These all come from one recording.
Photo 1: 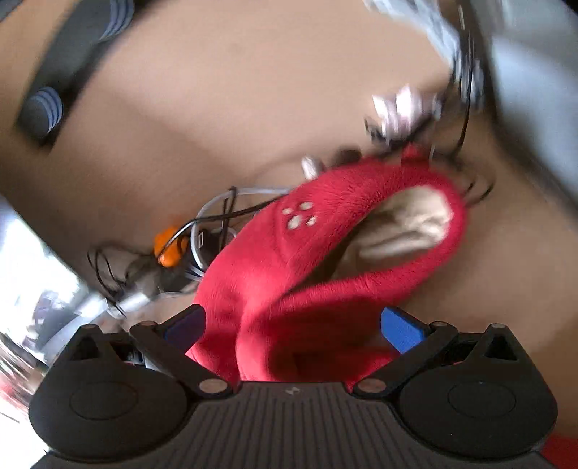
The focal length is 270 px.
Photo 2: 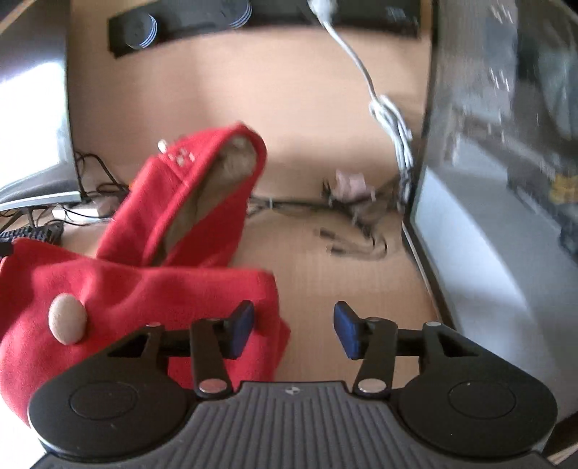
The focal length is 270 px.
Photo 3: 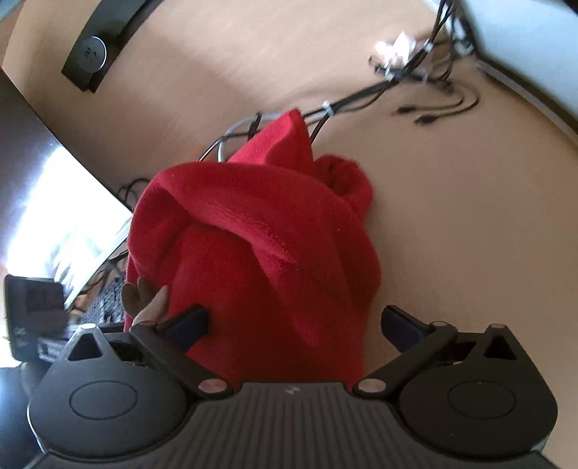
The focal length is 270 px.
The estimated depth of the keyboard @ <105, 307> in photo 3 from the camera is 17.3 inches.
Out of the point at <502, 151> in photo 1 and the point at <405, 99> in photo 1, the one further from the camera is the point at <405, 99> in photo 1.
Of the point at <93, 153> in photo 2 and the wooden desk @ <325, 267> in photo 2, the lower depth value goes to the wooden desk @ <325, 267> in photo 2.
